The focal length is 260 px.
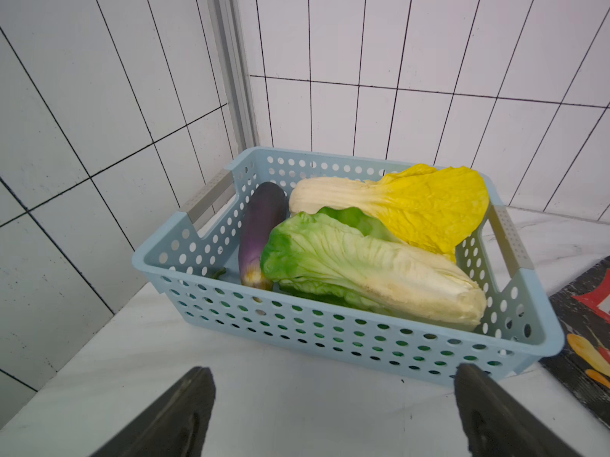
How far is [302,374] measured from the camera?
0.21 m

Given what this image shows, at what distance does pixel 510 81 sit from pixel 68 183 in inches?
20.09

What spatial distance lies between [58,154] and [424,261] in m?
0.32

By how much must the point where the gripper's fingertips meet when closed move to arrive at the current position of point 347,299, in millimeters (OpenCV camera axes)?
(24, -2, 88)

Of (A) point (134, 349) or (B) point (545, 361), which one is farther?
(A) point (134, 349)

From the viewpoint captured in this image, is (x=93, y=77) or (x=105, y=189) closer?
(x=93, y=77)

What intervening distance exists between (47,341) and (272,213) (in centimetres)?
22.9

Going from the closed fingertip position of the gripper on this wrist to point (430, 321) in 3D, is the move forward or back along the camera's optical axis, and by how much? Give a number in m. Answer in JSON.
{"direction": "forward", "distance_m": 0.071}

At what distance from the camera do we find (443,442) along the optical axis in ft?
0.56

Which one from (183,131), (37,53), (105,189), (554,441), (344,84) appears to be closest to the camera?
(554,441)

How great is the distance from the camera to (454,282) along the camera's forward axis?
176mm

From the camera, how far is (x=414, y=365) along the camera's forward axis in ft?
0.59

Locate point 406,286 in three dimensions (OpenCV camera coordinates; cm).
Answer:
(6.9, 3.7, 17.0)

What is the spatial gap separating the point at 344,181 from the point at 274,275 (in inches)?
5.00

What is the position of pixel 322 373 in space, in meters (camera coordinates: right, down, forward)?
(0.015, 0.110, 0.206)

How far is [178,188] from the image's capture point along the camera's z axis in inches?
14.42

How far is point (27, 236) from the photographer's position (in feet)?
0.75

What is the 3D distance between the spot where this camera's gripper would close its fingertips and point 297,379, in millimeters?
127

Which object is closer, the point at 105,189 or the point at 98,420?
the point at 98,420

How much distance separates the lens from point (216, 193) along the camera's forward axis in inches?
10.68

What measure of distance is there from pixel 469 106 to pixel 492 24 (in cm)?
8.8

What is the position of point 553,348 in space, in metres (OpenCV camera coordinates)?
(0.137, 0.062, 0.132)

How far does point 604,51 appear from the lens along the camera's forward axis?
0.27 meters

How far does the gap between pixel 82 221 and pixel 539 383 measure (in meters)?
0.43

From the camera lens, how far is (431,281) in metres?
0.17

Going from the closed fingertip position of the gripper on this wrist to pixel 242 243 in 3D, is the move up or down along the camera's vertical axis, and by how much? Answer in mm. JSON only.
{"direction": "up", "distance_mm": 37}

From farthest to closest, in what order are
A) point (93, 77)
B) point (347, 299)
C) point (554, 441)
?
point (93, 77) > point (347, 299) > point (554, 441)
